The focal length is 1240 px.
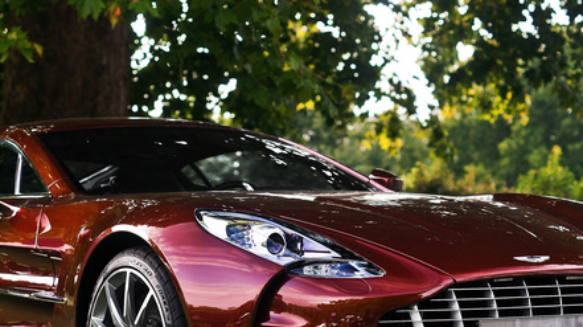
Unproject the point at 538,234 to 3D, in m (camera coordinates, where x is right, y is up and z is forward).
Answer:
(0.88, -0.25, 4.45)

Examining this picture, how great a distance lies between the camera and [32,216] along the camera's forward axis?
16.6 ft

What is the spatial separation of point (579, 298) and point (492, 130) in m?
74.4

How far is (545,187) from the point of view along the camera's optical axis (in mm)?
42057

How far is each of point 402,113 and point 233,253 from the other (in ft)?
50.5

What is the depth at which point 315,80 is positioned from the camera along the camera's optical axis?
11.0 m

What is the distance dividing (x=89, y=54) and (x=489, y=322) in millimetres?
7156

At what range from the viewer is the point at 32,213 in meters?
5.07

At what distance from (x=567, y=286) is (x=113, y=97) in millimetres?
7015

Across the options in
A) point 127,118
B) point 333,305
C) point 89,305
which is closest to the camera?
point 333,305

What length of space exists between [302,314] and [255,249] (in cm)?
27

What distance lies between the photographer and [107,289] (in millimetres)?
4457

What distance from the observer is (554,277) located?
415cm

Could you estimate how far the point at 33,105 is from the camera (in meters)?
10.5

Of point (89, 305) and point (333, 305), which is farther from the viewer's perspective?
point (89, 305)

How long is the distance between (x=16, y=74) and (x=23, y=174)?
531 centimetres

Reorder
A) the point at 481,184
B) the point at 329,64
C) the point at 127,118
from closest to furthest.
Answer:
the point at 127,118 → the point at 329,64 → the point at 481,184

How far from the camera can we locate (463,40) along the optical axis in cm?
1669

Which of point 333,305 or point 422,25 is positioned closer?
point 333,305

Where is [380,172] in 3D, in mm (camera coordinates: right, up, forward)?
(433, -45, 6081)

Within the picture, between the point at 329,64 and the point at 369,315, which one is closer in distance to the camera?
the point at 369,315

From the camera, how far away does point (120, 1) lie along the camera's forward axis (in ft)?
29.4

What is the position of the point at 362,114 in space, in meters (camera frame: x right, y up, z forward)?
(0.98, 0.68, 17.17)
